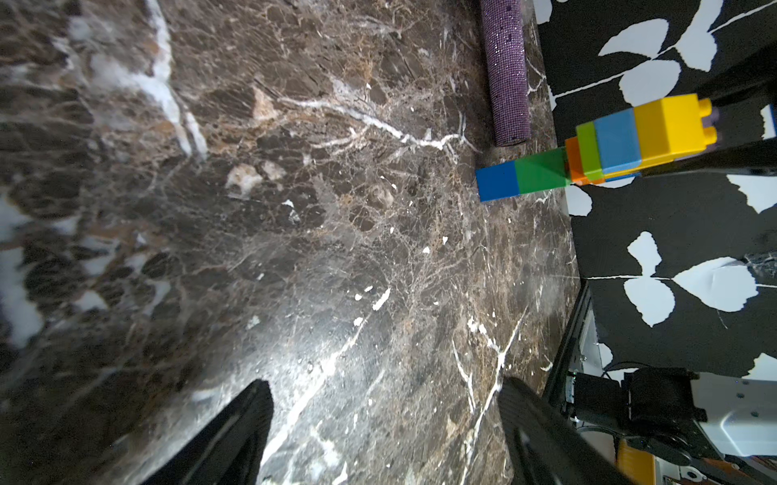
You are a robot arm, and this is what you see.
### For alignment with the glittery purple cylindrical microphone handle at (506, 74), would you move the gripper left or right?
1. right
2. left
1. right

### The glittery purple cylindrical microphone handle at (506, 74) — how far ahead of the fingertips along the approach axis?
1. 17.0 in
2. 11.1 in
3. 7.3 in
2. 11.1 in

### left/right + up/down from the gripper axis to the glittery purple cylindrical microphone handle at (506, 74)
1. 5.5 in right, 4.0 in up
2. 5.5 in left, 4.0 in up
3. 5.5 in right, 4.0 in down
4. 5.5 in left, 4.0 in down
1. 5.5 in right, 4.0 in up

